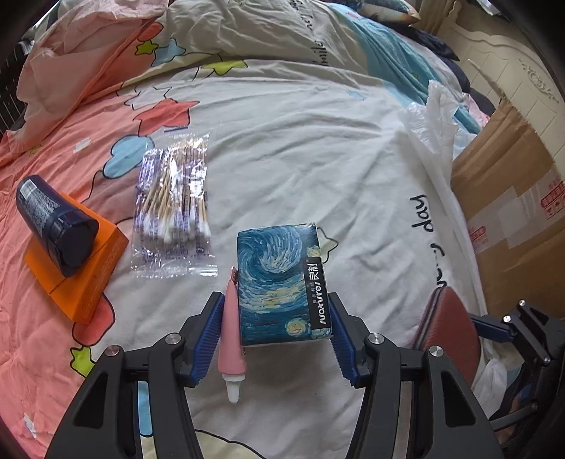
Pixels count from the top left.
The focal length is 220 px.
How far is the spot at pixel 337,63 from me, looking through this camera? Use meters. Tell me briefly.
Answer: It's 0.288 m away.
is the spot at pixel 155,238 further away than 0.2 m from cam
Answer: no
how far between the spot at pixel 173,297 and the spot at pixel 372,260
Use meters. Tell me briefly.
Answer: Around 0.147 m, point to point.
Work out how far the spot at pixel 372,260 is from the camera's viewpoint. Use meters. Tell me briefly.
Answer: Somewhere near 0.157 m.
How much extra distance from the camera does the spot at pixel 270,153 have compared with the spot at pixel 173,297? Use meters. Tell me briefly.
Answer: Looks like 0.057 m.
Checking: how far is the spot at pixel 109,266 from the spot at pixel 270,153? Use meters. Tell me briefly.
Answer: About 0.165 m apart.
